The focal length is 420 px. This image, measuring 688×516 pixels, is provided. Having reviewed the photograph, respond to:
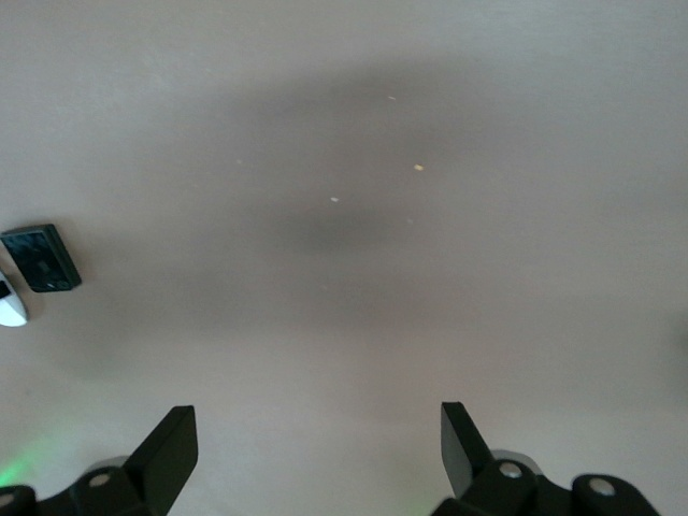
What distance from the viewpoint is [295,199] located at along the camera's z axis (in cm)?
40.0

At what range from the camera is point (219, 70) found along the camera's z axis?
36.2 cm

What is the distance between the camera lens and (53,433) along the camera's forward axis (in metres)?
0.707

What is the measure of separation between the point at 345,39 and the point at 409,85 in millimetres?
62

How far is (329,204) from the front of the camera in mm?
394

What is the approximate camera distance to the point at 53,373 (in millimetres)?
627

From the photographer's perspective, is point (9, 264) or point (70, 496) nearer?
point (70, 496)

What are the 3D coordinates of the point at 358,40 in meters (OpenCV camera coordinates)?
(0.009, -0.173, 0.325)

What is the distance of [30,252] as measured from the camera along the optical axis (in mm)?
495

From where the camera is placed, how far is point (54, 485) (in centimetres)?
79.5

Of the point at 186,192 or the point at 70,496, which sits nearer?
the point at 70,496

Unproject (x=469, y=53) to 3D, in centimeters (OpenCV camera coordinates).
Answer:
(9.2, -15.6, 31.1)

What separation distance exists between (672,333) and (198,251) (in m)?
0.469

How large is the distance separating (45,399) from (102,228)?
384mm

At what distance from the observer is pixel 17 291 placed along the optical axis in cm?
55.7

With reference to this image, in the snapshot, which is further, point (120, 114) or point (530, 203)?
point (120, 114)

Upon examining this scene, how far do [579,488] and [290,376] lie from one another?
439 mm

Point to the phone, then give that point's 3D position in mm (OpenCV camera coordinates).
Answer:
[41, 260], at (-369, 1, 498)
